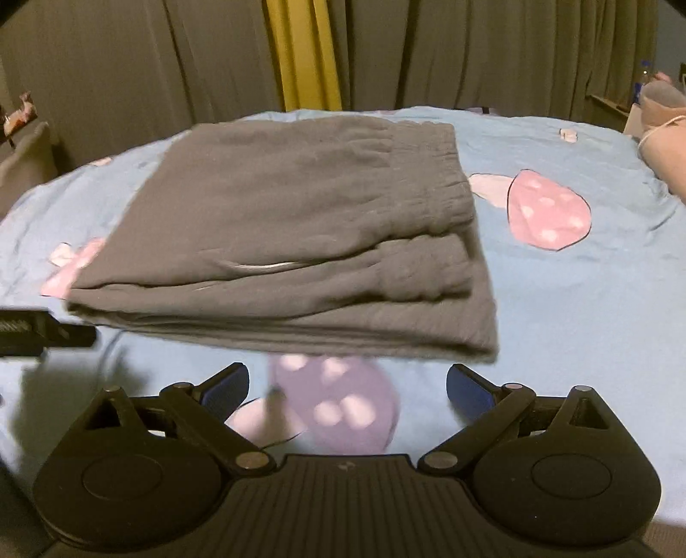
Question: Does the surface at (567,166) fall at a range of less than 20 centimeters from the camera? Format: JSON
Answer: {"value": false}

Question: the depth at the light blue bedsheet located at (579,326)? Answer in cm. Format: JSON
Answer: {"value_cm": 17.8}

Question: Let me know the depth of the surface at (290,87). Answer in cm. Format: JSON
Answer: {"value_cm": 95.2}

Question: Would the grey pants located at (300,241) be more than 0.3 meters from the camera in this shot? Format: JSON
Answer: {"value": false}

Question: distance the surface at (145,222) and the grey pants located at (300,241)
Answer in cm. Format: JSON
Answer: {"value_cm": 17.9}

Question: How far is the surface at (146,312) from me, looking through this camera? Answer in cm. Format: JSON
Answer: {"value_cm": 17.6}

